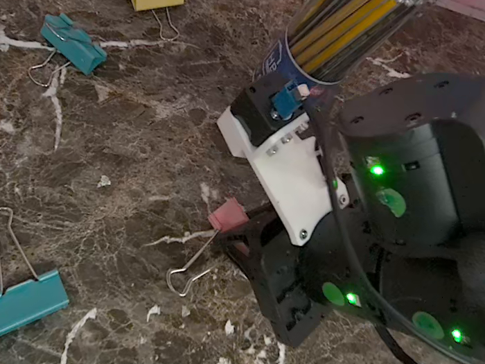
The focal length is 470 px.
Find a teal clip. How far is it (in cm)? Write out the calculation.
Location: (75, 44)
Opposite edges: (46, 17), (97, 65)
Apparent span = √((97 − 46)² + (65 − 17)²) = 70 px
Actual span ≈ 5.5 cm
Distance from the camera = focal length × actual span / apparent span = 470 × 5.5 / 70 = 36.9 cm
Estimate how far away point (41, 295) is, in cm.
31.2
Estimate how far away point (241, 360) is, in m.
0.360
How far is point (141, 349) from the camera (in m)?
0.335
